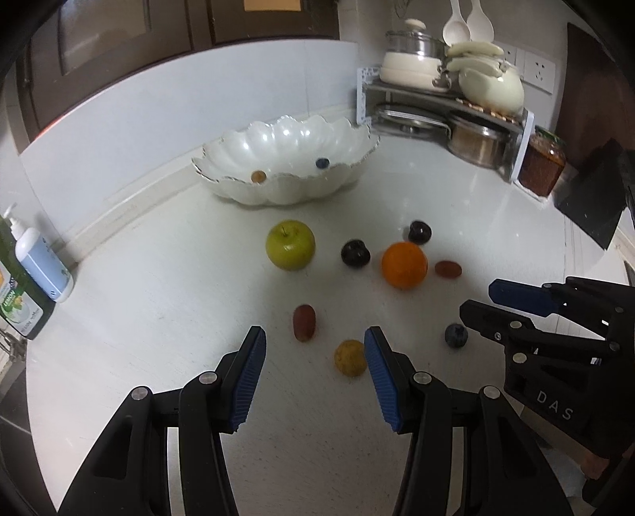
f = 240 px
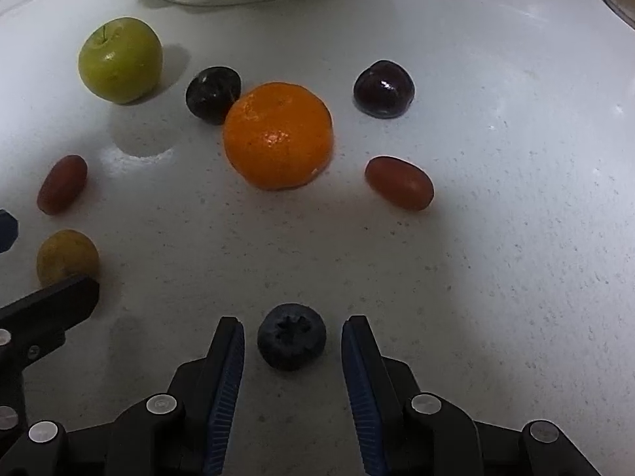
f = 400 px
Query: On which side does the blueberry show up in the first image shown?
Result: Right
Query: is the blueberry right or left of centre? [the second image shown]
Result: Left
